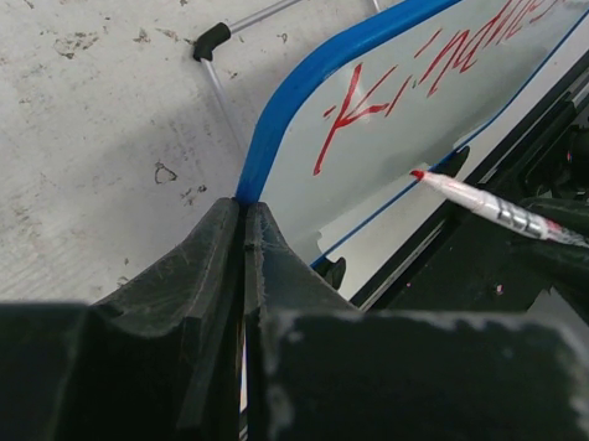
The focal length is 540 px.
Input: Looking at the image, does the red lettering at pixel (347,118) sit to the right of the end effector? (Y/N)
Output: Y
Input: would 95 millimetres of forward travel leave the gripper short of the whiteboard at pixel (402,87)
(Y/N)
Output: N
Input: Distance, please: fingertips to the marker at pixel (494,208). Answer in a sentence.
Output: The marker at pixel (494,208) lies roughly 130 millimetres from the fingertips.
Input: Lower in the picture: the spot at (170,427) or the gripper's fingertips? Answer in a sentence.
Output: In the picture, the spot at (170,427) appears lower than the gripper's fingertips.
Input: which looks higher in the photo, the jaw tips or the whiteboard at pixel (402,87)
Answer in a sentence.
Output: The whiteboard at pixel (402,87) is higher in the photo.
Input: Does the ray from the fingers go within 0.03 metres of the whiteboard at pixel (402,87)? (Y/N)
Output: N
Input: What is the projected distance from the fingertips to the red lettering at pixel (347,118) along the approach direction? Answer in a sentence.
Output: Projected onto the approach axis, the distance from the fingertips to the red lettering at pixel (347,118) comes to 22 millimetres.
